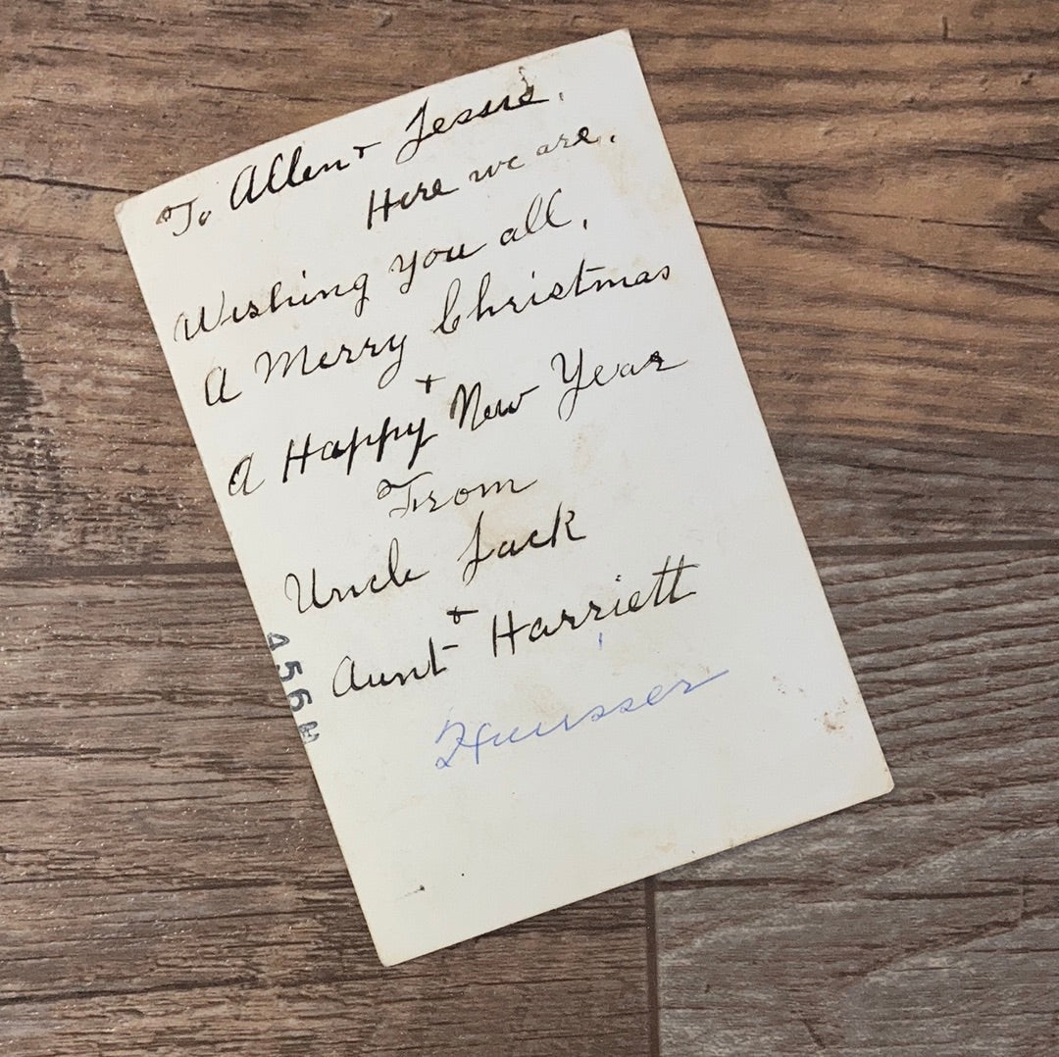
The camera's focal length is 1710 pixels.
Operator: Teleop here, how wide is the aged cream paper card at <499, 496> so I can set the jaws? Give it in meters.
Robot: 0.077 m, roughly.
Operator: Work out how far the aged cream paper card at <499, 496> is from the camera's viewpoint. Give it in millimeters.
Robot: It's about 247 mm away.
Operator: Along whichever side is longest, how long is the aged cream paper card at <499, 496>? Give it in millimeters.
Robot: Estimated 117 mm.
